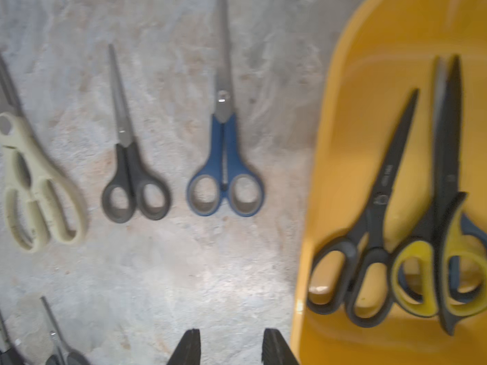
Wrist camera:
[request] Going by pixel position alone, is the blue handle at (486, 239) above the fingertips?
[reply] Yes.
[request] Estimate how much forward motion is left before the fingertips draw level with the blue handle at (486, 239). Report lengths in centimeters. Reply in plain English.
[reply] The approach-axis offset between the TCP and the blue handle at (486, 239) is 8.4 cm.
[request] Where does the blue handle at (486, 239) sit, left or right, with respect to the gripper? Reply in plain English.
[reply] To bring the tool in line with the blue handle at (486, 239), nudge it right.
